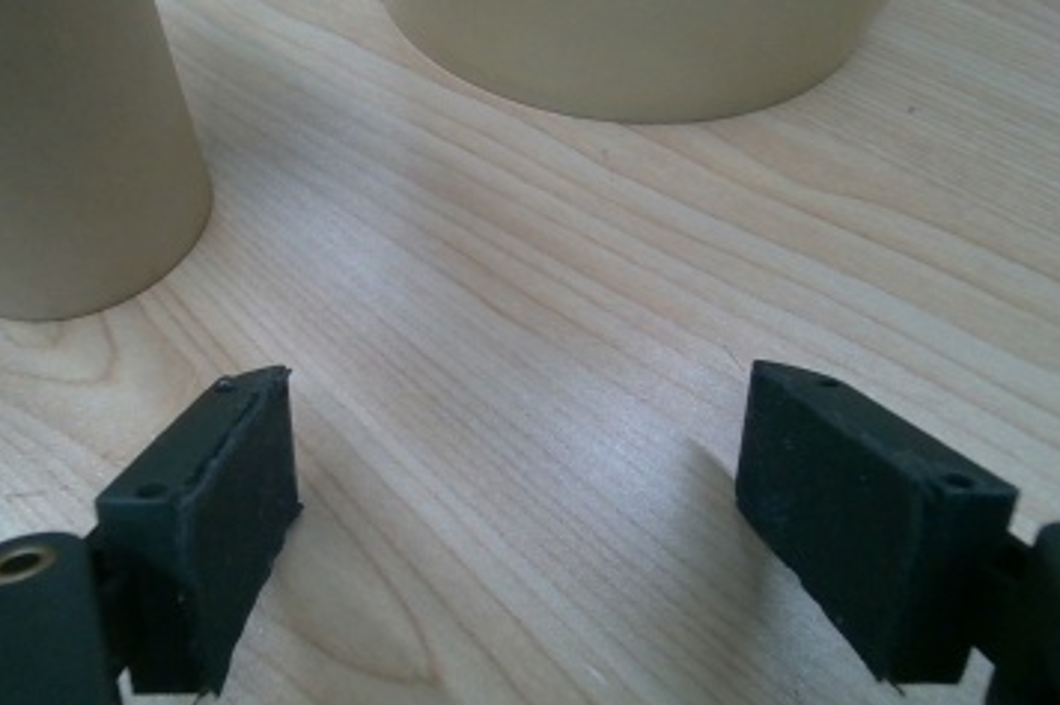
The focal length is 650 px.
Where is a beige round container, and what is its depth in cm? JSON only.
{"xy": [623, 60], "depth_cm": 13.3}
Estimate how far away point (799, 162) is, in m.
0.141
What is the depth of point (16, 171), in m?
0.092
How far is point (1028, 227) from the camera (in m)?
0.132
